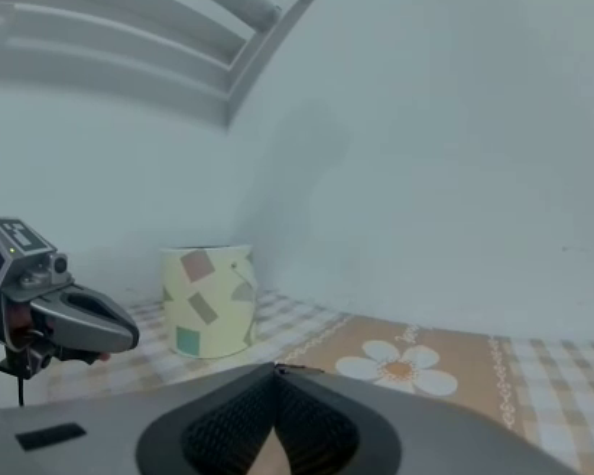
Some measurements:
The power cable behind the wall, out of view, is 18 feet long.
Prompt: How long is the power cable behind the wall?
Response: 18 feet

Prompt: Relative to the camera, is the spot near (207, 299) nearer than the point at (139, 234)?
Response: yes

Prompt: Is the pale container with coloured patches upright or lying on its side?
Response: Upright

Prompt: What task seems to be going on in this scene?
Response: Grippers seem to be getting ready to handle the patterned container on the table.

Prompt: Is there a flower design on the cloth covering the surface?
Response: Yes, there is.

